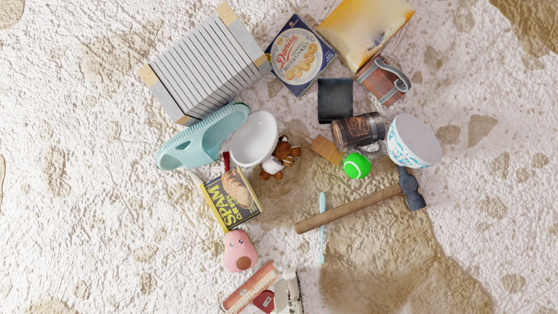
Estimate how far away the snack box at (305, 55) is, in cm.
97.5
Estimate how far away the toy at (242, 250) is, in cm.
100.7
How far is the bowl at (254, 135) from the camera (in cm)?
98.6
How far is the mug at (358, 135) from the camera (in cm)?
95.7
